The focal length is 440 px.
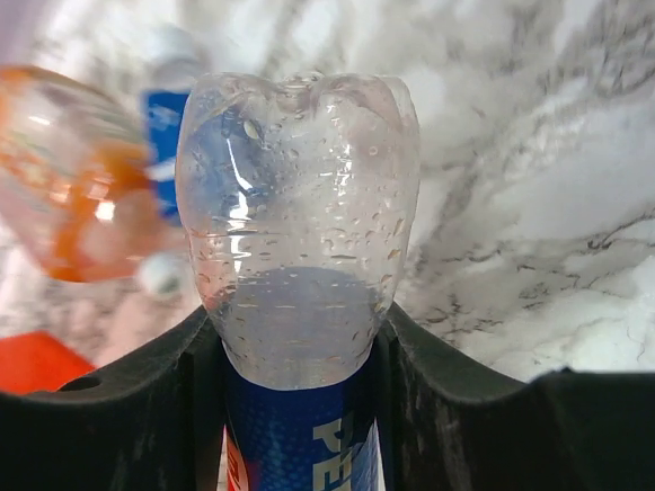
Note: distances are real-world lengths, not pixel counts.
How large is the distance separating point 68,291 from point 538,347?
0.380 m

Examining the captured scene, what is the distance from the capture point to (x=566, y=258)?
0.213 meters

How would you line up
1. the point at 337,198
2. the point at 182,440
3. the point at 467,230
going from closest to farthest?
the point at 182,440 → the point at 337,198 → the point at 467,230

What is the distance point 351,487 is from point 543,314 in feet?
0.491

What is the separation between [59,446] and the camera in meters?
0.051

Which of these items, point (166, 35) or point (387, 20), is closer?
point (387, 20)

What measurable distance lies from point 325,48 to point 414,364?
219 millimetres

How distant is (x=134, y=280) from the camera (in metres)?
0.351

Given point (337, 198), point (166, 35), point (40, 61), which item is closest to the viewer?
point (337, 198)

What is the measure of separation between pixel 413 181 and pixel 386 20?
0.088 m

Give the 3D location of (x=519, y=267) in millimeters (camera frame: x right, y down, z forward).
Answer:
(97, 11, 223)

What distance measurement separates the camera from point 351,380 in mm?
108

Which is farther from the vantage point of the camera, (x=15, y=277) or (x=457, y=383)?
(x=15, y=277)

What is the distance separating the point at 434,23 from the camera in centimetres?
22.6

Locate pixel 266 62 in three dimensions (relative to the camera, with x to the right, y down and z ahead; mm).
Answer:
(-38, -114, 273)

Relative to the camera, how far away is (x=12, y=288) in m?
0.433

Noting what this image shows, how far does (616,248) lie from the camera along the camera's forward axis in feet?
0.667

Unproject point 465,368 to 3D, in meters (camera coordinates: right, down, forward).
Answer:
(0.025, 0.023, 0.081)

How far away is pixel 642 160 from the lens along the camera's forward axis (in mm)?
195

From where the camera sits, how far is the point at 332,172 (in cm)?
10.4

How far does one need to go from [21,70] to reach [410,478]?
35.1 cm

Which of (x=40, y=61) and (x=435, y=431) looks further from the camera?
(x=40, y=61)
